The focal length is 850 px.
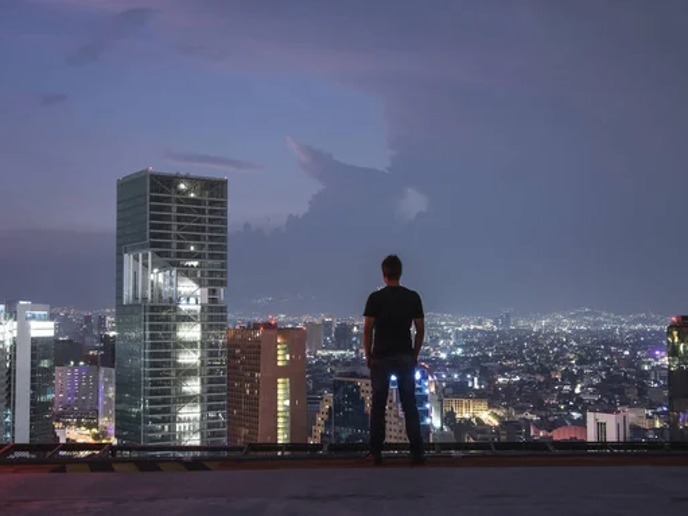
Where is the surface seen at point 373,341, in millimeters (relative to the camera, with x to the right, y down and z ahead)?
(225, 636, 6440)

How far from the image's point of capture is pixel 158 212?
72.4 m

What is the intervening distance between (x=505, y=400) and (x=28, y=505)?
248 ft

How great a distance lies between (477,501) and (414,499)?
34 cm

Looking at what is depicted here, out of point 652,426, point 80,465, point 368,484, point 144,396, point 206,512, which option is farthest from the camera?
point 144,396

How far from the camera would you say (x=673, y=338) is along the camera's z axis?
99.0ft

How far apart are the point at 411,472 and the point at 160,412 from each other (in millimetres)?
65086

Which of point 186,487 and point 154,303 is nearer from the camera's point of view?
point 186,487

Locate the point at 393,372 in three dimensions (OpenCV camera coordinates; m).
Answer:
(0.37, 0.86, 6.34)

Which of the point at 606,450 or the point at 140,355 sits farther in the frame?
the point at 140,355

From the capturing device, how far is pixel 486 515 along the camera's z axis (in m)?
4.14

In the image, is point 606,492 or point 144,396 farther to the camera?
point 144,396

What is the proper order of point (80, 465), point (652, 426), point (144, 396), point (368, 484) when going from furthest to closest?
1. point (144, 396)
2. point (652, 426)
3. point (80, 465)
4. point (368, 484)

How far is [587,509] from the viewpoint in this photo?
424cm

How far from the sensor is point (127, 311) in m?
69.3

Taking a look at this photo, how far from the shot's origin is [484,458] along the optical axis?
6.37 metres

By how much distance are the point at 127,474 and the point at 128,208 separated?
237ft

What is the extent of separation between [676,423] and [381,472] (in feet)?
88.7

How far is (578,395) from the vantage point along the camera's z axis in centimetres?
7045

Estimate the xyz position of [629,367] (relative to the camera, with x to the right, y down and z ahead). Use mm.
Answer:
(26222, 10024, 77543)

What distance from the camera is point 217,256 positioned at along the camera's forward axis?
72.0 metres

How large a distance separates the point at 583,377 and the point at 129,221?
43275mm

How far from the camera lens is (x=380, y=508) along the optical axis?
433 cm
